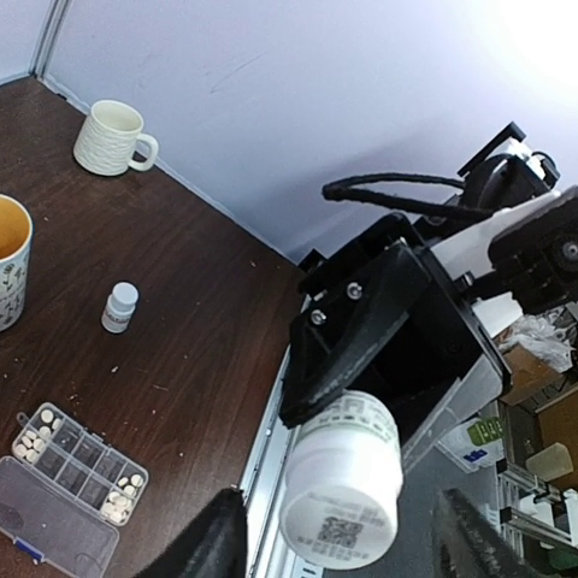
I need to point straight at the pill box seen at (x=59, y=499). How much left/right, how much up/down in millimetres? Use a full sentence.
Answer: The planar move that aligns the end effector with the pill box is 254 mm left and 192 mm down.
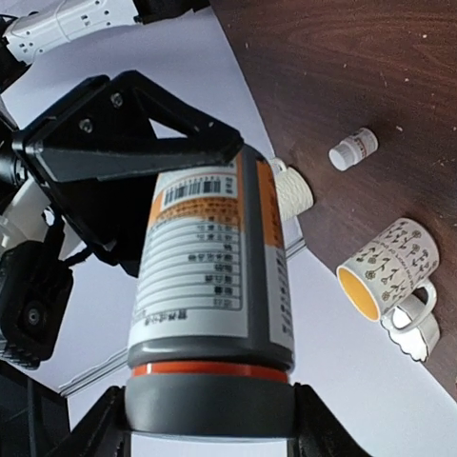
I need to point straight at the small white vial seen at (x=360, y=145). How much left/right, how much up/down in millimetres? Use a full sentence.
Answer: The planar move that aligns the end effector with the small white vial seen at (x=360, y=145) is 179 mm right and 47 mm up.
